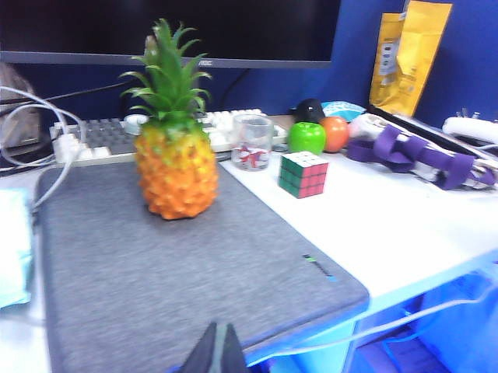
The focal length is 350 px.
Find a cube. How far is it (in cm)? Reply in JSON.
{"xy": [303, 170], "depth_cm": 54.6}
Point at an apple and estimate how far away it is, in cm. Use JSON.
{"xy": [306, 135], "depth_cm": 69.6}
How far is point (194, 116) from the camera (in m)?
0.425
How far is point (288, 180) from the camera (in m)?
0.576
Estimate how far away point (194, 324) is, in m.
0.286
